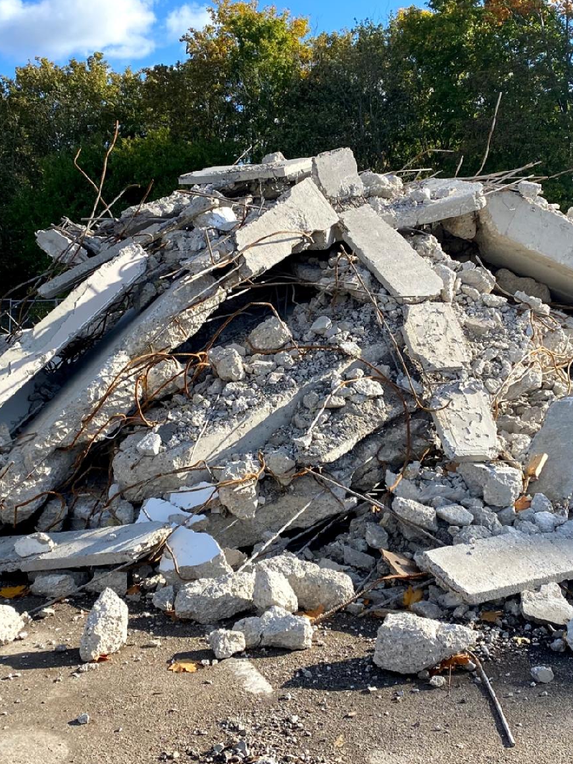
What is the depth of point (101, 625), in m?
3.676
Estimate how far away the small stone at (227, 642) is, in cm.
362.5
